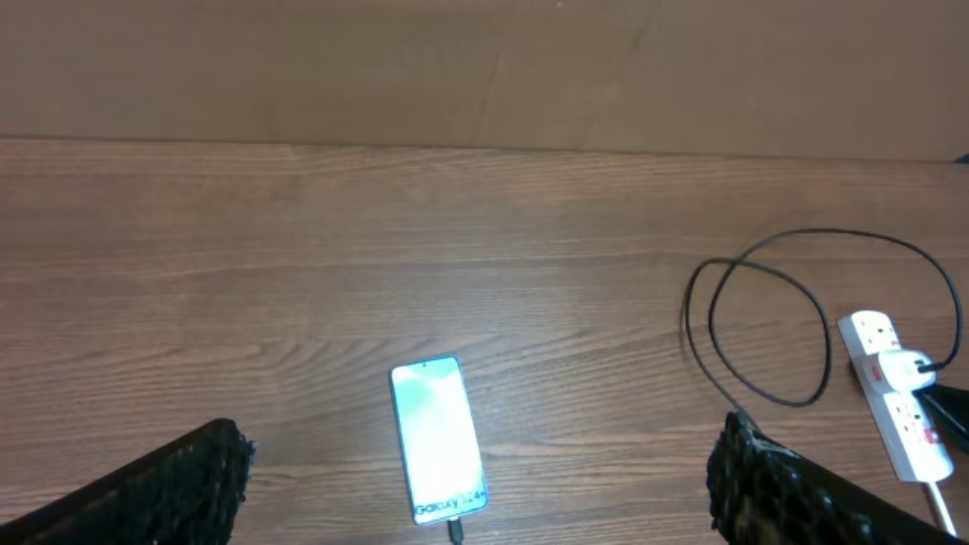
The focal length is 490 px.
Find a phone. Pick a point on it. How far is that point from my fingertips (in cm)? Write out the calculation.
Where the fingertips would meet: at (481, 447), depth ≈ 9.5 cm
Phone: at (435, 426), depth ≈ 51.3 cm
Forward = object depth - fingertip depth = 51.3 - 9.5 = 41.8 cm
Right of the fingertips ≈ -5.2 cm
Down from the fingertips ≈ 12.5 cm
Distance = sqrt(forward^2 + right^2 + down^2) = sqrt(41.8^2 + (-5.2)^2 + 12.5^2) = 43.9 cm
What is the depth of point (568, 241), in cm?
63.4
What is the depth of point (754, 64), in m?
0.57
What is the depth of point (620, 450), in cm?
54.5
